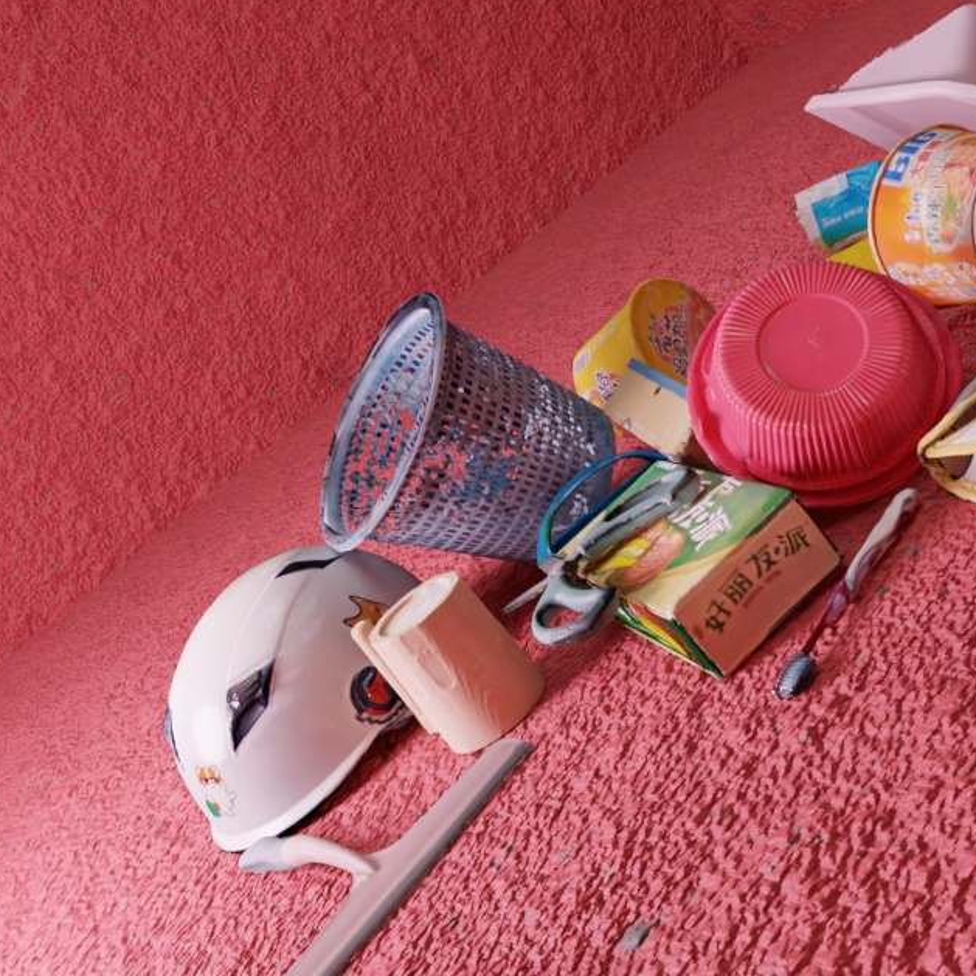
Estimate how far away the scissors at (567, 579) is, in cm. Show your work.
Opposite edges: (663, 458), (534, 638)
Actual size across the view ≈ 14.8 cm
Apparent size = √((663 − 534)² + (638 − 458)²) = 221 px
Focal length ≈ 1420 px
Distance from the camera = focal length × actual size / apparent size = 1420 × 14.8 / 221 = 95.1 cm
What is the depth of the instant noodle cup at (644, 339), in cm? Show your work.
Opposite edges: (698, 291), (594, 403)
Actual size across the view ≈ 14.7 cm
Apparent size = √((698 − 594)² + (403 − 291)²) = 153 px
Distance from the camera = focal length × actual size / apparent size = 1420 × 14.7 / 153 = 136.4 cm
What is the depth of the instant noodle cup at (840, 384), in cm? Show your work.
Opposite edges: (685, 384), (961, 384)
Actual size across the view ≈ 18.9 cm
Apparent size = 961 − 685 = 276 px
Distance from the camera = focal length × actual size / apparent size = 1420 × 18.9 / 276 = 97.2 cm
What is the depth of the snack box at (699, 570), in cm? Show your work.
Opposite edges: (631, 630), (776, 486)
Actual size across the view ≈ 14.1 cm
Apparent size = √((776 − 631)² + (630 − 486)²) = 204 px
Distance from the camera = focal length × actual size / apparent size = 1420 × 14.1 / 204 = 98.1 cm
